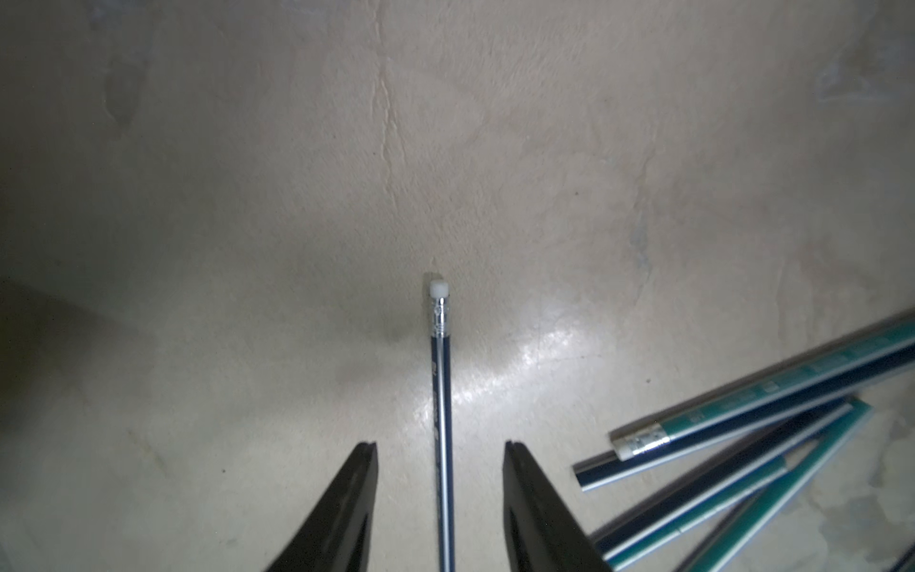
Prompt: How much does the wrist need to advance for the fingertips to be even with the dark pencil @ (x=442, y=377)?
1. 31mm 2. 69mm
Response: 1

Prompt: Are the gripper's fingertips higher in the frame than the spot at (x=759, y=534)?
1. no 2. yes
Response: 2

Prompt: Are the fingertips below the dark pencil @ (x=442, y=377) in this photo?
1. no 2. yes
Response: 2

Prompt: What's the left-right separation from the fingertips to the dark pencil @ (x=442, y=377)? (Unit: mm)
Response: 2mm left

